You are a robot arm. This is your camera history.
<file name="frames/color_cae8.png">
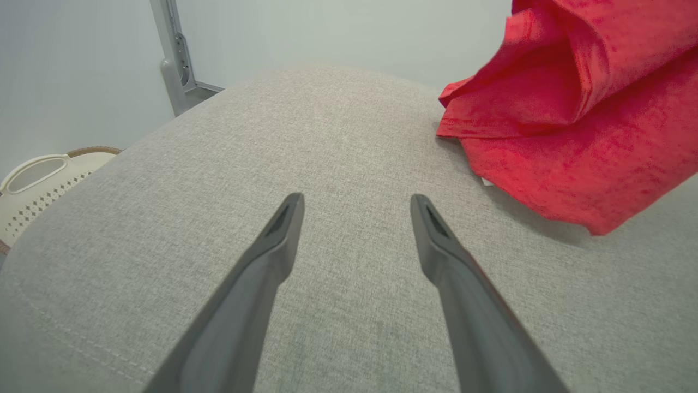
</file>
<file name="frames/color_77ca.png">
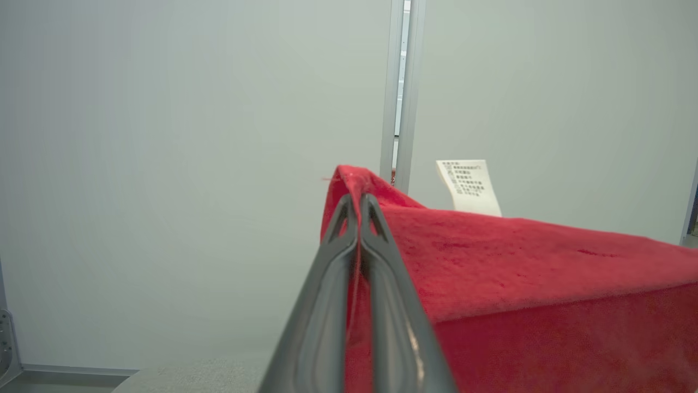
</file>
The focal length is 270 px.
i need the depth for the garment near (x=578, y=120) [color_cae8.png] It's about 0.191 m away.
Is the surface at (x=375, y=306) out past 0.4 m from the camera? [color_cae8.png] no
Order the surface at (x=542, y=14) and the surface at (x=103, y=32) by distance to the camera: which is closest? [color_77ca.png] Pretty sure it's the surface at (x=103, y=32).
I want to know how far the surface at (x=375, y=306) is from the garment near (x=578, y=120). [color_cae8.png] It comes to 0.199 m.
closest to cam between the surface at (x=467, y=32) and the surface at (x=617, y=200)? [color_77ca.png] The surface at (x=467, y=32) sits closer.
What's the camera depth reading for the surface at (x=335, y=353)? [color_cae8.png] Looks like 0.146 m.
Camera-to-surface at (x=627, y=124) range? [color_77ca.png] It's about 0.726 m away.
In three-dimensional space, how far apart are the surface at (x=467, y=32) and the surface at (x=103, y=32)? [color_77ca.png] 0.835 m or so.
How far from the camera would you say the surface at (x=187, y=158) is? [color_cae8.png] About 0.236 m from the camera.
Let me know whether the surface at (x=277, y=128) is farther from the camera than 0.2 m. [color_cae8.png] yes
